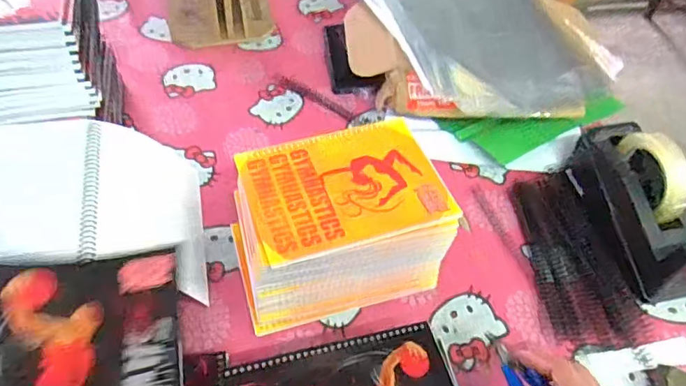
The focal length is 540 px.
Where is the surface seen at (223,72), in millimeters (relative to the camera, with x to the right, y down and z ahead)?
(-182, -184, 817)

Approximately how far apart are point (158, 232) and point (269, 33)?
44.2 centimetres

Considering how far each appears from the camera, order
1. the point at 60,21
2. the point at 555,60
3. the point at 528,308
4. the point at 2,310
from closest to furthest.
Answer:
the point at 2,310 → the point at 60,21 → the point at 528,308 → the point at 555,60

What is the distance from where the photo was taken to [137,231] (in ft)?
1.818

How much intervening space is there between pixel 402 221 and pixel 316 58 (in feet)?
1.363

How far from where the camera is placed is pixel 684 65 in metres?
1.990

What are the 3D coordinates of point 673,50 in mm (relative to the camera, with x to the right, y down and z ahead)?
(1246, -537, 2021)

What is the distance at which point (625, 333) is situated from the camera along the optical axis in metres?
0.570

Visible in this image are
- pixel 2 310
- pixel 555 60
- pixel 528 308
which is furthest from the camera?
pixel 555 60

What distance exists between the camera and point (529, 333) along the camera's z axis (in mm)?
576

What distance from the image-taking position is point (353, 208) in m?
0.535

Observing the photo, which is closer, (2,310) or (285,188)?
(2,310)

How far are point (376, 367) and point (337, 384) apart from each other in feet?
0.128

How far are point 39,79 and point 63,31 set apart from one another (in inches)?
2.73

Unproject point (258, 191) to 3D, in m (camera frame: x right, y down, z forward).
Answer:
(-0.085, -0.001, 0.544)

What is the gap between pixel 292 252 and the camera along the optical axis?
0.496 metres

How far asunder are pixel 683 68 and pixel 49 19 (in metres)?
2.155

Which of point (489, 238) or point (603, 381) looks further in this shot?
point (489, 238)

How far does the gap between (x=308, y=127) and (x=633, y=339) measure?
475mm

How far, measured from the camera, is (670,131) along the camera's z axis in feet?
6.756

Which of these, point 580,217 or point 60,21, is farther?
point 580,217

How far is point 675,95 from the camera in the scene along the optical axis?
6.615ft

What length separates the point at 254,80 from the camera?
810 mm
